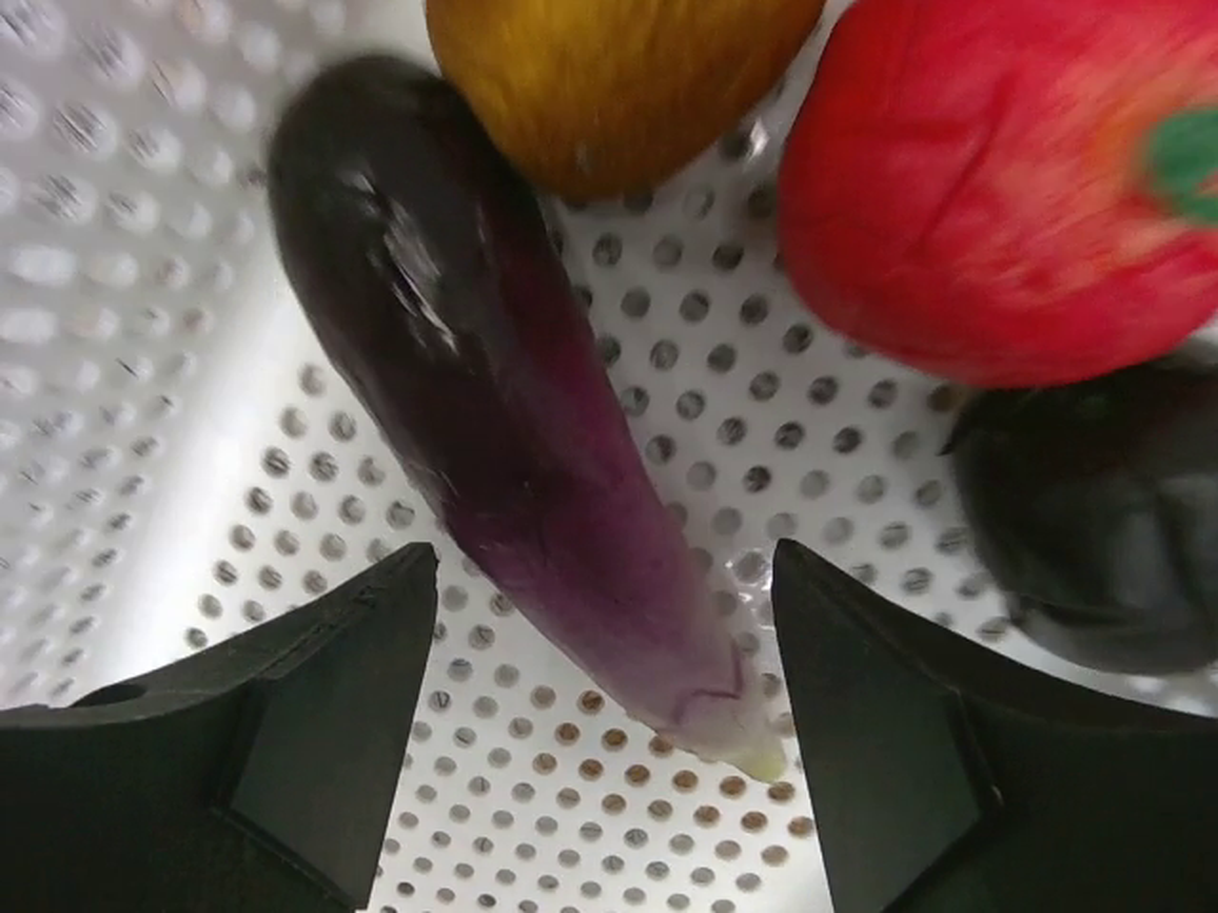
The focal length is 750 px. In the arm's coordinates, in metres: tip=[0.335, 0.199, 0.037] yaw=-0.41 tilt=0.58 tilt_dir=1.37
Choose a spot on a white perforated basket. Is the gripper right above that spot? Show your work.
White perforated basket: at (196, 480)
Where the gripper would land: (602, 560)
Offset right in the image ~ -0.103 m
Offset up in the image ~ 0.006 m
Image right, in the arm's axes = (cos(yaw), sin(yaw)) = (cos(-0.41), sin(-0.41)) = (0.917, -0.399)
Image up, in the arm's axes = (-sin(yaw), cos(yaw)) = (0.399, 0.917)
Move = offset right * image right + offset up * image up = -0.103 * (0.917, -0.399) + 0.006 * (0.399, 0.917) = (-0.092, 0.047) m
New position = tip + move = (0.335, 0.199) + (-0.092, 0.047) = (0.243, 0.246) m
Length of the move = sqrt((-0.092)**2 + 0.047**2) = 0.103 m
Lined up (within 0.02 m)? 0.103 >= 0.02, so no
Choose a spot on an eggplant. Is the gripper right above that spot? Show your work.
Eggplant: at (425, 271)
Where the gripper would land: (602, 560)
Offset right in the image ~ -0.022 m
Offset up in the image ~ 0.057 m
Image right, in the arm's axes = (cos(yaw), sin(yaw)) = (cos(-0.41), sin(-0.41)) = (0.917, -0.399)
Image up, in the arm's axes = (-sin(yaw), cos(yaw)) = (0.399, 0.917)
Move = offset right * image right + offset up * image up = -0.022 * (0.917, -0.399) + 0.057 * (0.399, 0.917) = (0.003, 0.061) m
New position = tip + move = (0.335, 0.199) + (0.003, 0.061) = (0.338, 0.260) m
Length of the move = sqrt(0.003**2 + 0.061**2) = 0.061 m
Lined up (within 0.02 m)? 0.061 >= 0.02, so no
